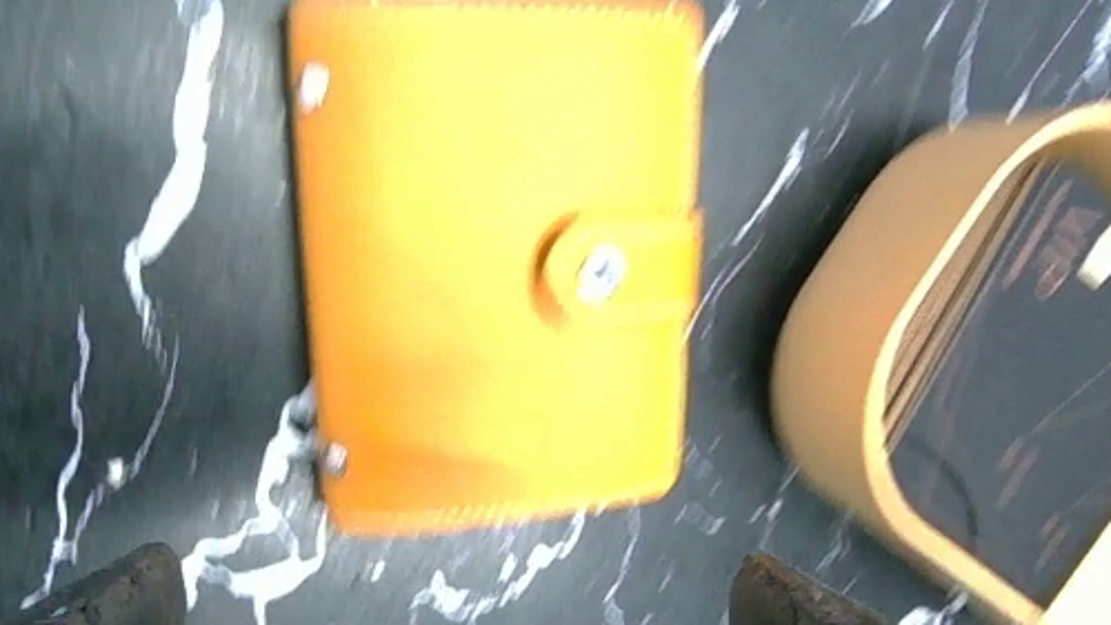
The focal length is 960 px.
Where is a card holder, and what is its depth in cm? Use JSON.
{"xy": [496, 103], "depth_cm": 18.0}
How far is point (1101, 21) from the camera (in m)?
0.241
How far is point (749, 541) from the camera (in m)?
0.252
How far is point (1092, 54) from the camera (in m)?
0.243
